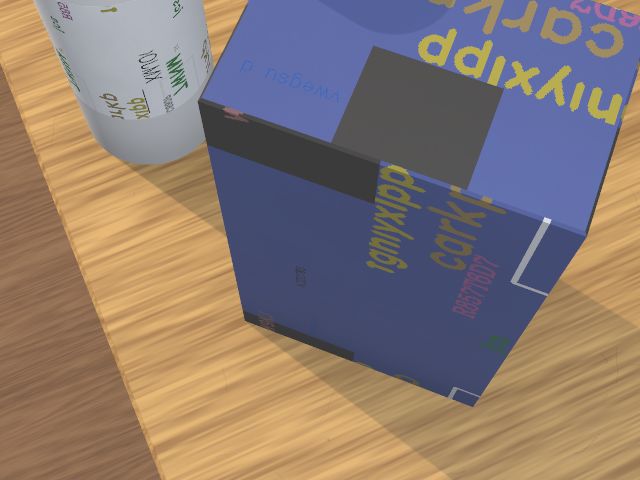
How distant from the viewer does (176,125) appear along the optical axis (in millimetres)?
405

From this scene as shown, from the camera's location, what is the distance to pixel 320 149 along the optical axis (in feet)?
0.777

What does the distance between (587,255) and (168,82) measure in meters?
0.188

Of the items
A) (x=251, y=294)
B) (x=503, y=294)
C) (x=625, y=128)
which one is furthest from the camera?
(x=625, y=128)

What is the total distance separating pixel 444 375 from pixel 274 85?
0.535ft

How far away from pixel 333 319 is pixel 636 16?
15.6 centimetres

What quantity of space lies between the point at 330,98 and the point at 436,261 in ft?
0.197

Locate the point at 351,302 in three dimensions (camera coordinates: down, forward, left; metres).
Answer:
(0.021, 0.330, -0.011)

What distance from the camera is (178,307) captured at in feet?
1.325

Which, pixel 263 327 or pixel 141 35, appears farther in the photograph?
pixel 263 327

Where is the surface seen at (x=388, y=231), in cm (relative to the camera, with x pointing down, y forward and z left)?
(-0.2, 26.5, -1.9)

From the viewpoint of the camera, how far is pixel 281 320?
1.247ft

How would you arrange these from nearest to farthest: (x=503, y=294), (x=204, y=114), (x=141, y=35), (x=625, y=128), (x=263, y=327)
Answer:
(x=204, y=114) < (x=503, y=294) < (x=141, y=35) < (x=263, y=327) < (x=625, y=128)

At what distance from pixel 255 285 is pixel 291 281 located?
24 millimetres

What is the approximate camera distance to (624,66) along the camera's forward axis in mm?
242

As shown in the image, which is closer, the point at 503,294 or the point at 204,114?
the point at 204,114

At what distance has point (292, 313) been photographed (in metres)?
0.366

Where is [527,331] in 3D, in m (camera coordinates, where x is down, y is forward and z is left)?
(0.038, 0.401, -0.085)

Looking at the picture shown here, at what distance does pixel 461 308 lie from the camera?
11.66 inches

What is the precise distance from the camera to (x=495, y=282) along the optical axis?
0.882 ft

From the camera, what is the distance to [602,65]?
0.242 m

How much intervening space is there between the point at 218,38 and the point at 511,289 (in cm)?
23.6
